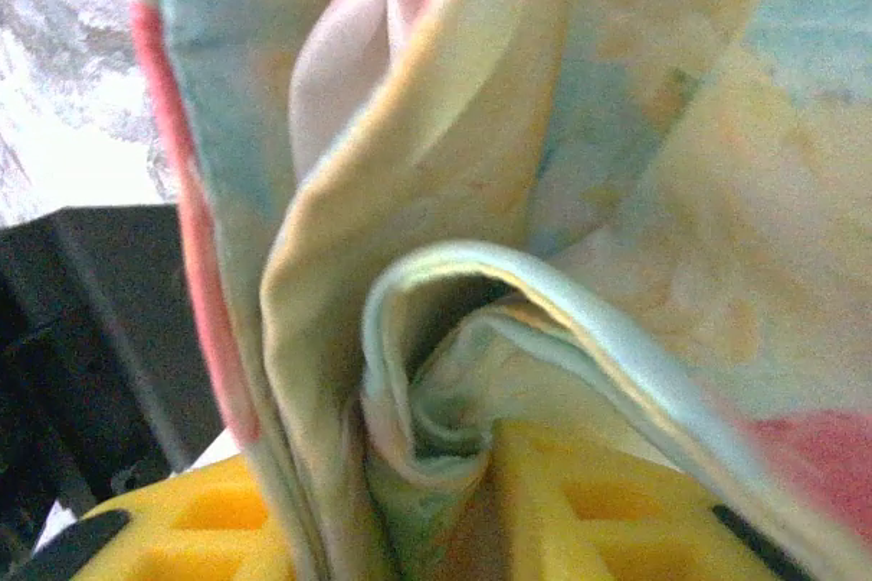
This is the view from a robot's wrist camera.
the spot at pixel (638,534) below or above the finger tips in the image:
below
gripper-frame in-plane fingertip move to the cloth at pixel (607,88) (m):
right by 0.035; up by 0.053
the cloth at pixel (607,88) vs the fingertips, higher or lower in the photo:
higher
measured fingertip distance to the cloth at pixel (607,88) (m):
0.072
